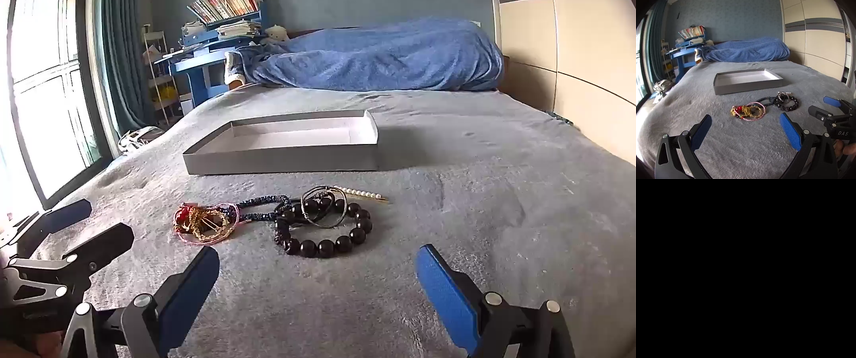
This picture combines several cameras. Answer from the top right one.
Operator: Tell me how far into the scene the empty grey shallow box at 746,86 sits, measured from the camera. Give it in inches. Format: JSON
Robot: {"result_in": 12.5}
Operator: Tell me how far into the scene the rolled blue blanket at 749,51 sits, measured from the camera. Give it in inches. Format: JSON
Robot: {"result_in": 42.9}
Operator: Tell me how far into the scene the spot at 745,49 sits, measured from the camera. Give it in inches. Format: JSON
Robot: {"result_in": 43.4}
